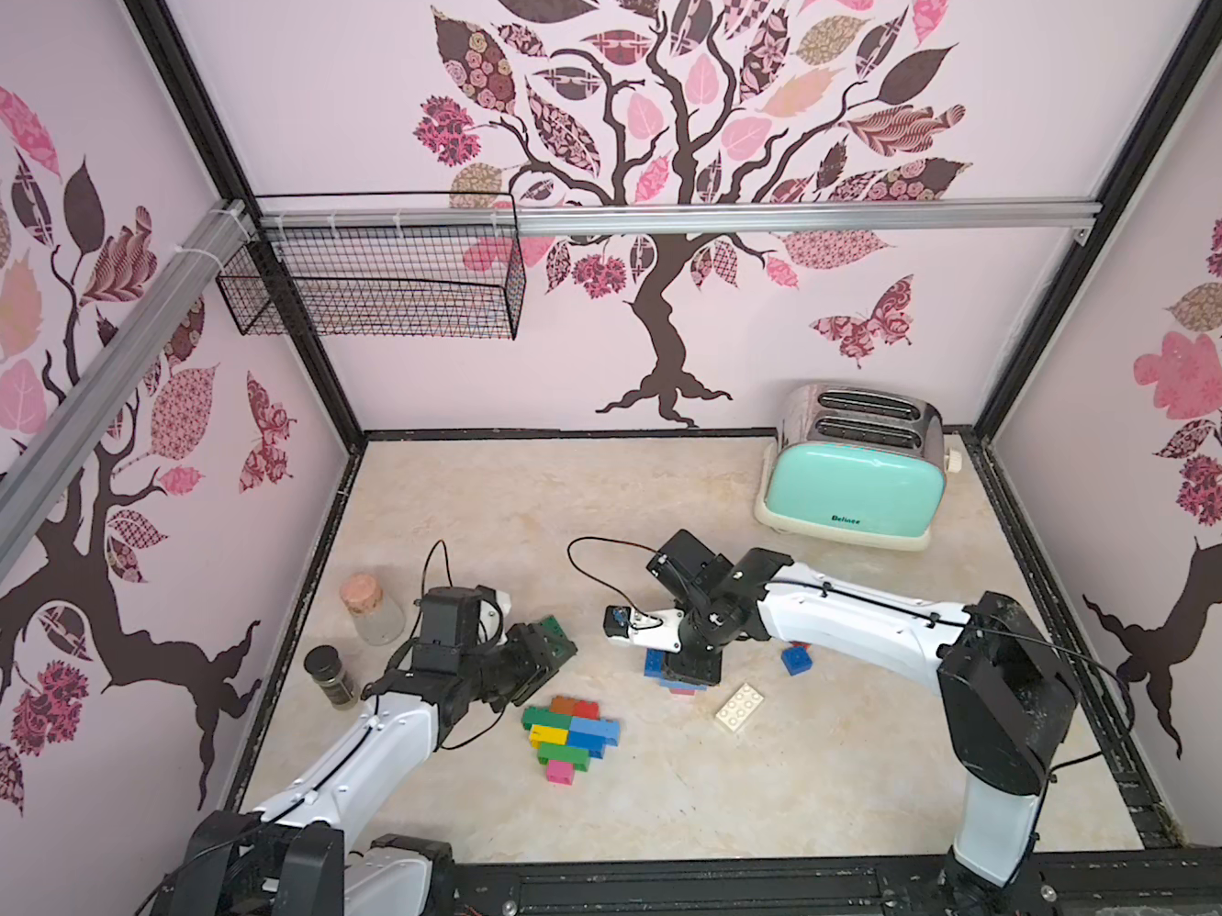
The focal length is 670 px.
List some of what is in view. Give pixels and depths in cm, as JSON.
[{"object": "blue 2x3 brick", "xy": [595, 745], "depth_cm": 85.0}, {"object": "yellow lego brick", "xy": [538, 735], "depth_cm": 85.2}, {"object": "cork stoppered glass bottle", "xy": [377, 616], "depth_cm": 91.7}, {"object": "black wire basket", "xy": [369, 267], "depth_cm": 96.8}, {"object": "small dark labelled bottle", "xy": [322, 662], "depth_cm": 83.8}, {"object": "mint green toaster", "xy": [864, 465], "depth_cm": 95.7}]
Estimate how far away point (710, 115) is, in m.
0.858
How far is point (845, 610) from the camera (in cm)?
56.9
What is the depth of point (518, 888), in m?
0.756
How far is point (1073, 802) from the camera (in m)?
0.833
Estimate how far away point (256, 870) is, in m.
0.447
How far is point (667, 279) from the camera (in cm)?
105.9
